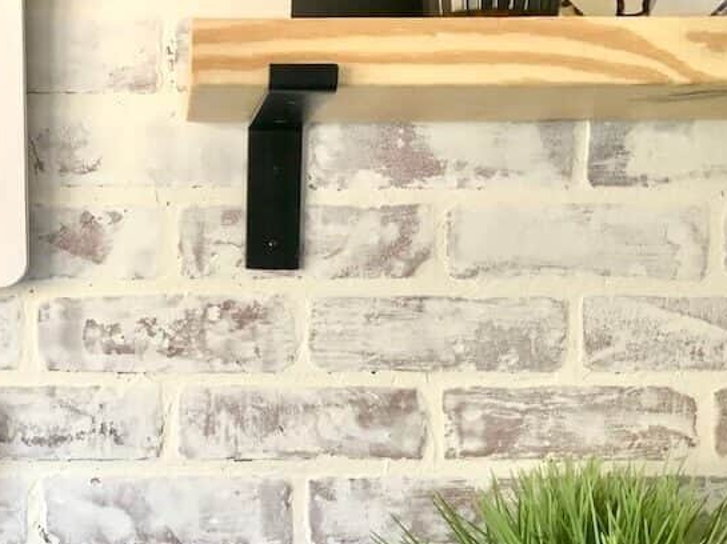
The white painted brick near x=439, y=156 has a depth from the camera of 121.9 cm.
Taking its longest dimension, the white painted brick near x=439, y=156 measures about 19.6 cm.
